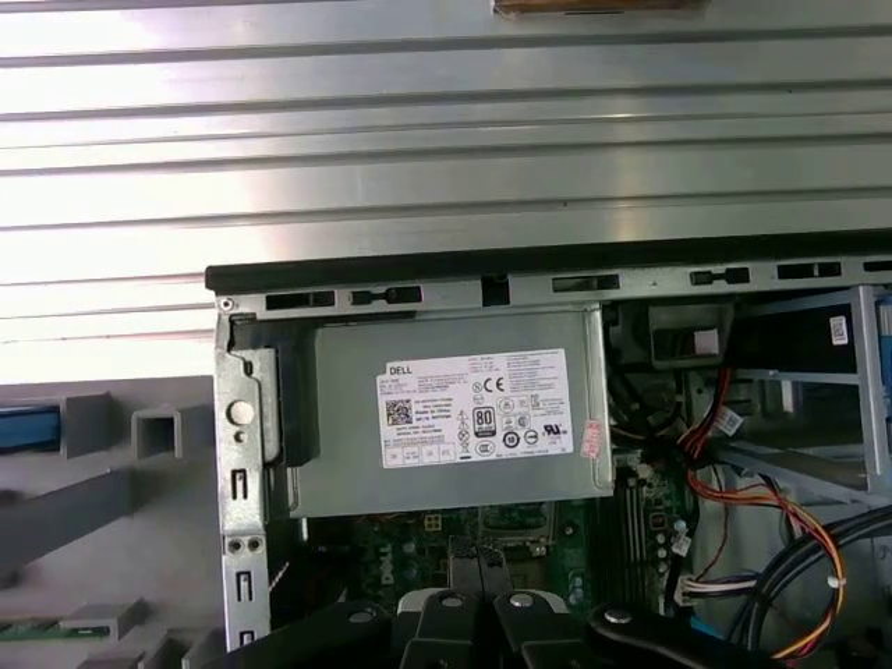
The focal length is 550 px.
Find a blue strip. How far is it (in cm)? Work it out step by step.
Position in the image: (28, 425)
Edges: (29, 408), (32, 451)
Apparent span = sqrt((32 - 29)^2 + (451 - 408)^2) = 43 px
Actual span: about 2.5 cm
Distance from the camera = focal length * actual span / apparent span = 550 * 2.5 / 43 = 32.0 cm
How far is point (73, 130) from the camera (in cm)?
38.0
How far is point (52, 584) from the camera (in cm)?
36.1
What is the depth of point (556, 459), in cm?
22.2
